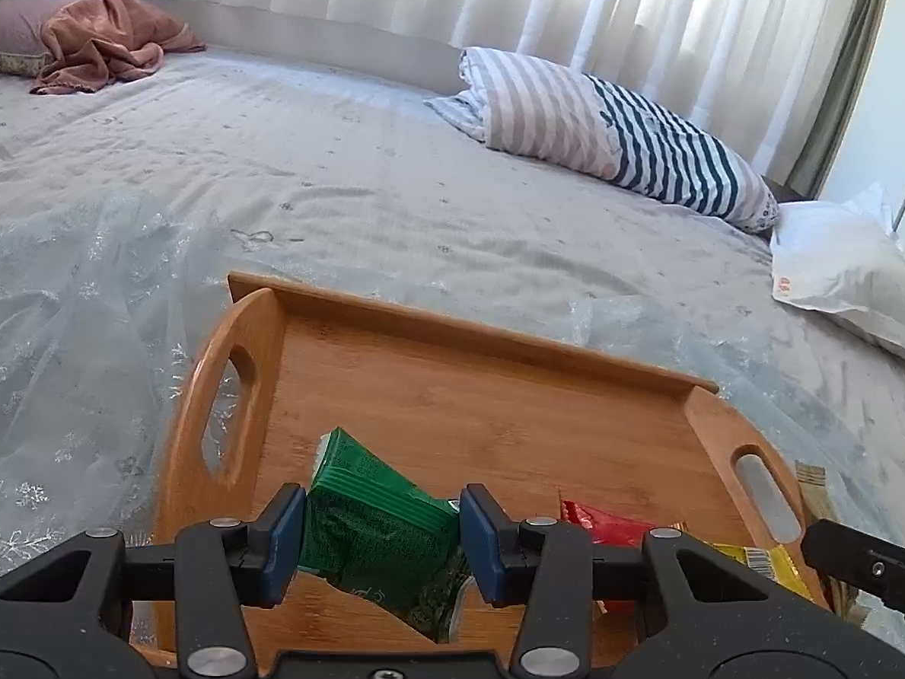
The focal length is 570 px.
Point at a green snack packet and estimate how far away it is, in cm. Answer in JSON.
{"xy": [380, 537], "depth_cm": 14.4}
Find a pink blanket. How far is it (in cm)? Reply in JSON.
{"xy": [122, 22], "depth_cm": 98.7}
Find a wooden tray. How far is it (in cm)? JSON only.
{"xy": [456, 403], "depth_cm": 32.7}
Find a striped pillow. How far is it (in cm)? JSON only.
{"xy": [524, 104], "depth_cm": 105.3}
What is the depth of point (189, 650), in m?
0.062
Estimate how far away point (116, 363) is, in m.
0.253
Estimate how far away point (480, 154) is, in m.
0.979
